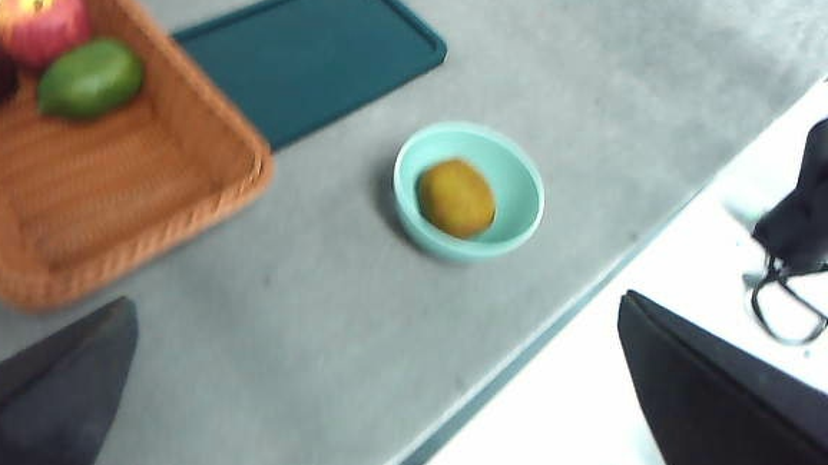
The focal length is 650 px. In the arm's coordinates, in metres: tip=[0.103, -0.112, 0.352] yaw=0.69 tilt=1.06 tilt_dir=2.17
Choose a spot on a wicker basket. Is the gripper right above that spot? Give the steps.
Wicker basket: pixel (56, 203)
Where the gripper would land: below the picture
Error right in the picture ≈ -0.194 m
Error up in the picture ≈ 0.225 m
Picture right, in the arm's axes = (cos(yaw), sin(yaw)) = (cos(0.69), sin(0.69)) = (0.771, 0.637)
Picture up, in the arm's axes = (-sin(yaw), cos(yaw)) = (-0.637, 0.771)
Move = error right × picture right + error up × picture up = -0.194 × (0.771, 0.637) + 0.225 × (-0.637, 0.771) = (-0.293, 0.050) m
New position = tip + move = (0.103, -0.112) + (-0.293, 0.050) = (-0.190, -0.062) m
Length of the move = √((-0.293)² + 0.050²) = 0.297 m
Lined up (within 0.02 m)? 0.297 ≥ 0.02, so no
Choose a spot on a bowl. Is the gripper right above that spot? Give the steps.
Bowl: pixel (514, 176)
Where the gripper would land: below the picture
Error right in the picture ≈ 0.157 m
Error up in the picture ≈ 0.275 m
Picture right, in the arm's axes = (cos(yaw), sin(yaw)) = (cos(0.69), sin(0.69)) = (0.771, 0.637)
Picture up, in the arm's axes = (-sin(yaw), cos(yaw)) = (-0.637, 0.771)
Move = error right × picture right + error up × picture up = 0.157 × (0.771, 0.637) + 0.275 × (-0.637, 0.771) = (-0.054, 0.312) m
New position = tip + move = (0.103, -0.112) + (-0.054, 0.312) = (0.049, 0.200) m
Length of the move = √((-0.054)² + 0.312²) = 0.317 m
Lined up (within 0.02 m)? 0.317 ≥ 0.02, so no
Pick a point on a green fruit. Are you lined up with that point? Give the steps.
Green fruit: pixel (98, 76)
Where the gripper would land: below the picture
Error right in the picture ≈ -0.178 m
Error up in the picture ≈ 0.310 m
Picture right, in the arm's axes = (cos(yaw), sin(yaw)) = (cos(0.69), sin(0.69)) = (0.771, 0.637)
Picture up, in the arm's axes = (-sin(yaw), cos(yaw)) = (-0.637, 0.771)
Move = error right × picture right + error up × picture up = -0.178 × (0.771, 0.637) + 0.310 × (-0.637, 0.771) = (-0.335, 0.126) m
New position = tip + move = (0.103, -0.112) + (-0.335, 0.126) = (-0.232, 0.014) m
Length of the move = √((-0.335)² + 0.126²) = 0.358 m
Lined up (within 0.02 m)? 0.358 ≥ 0.02, so no
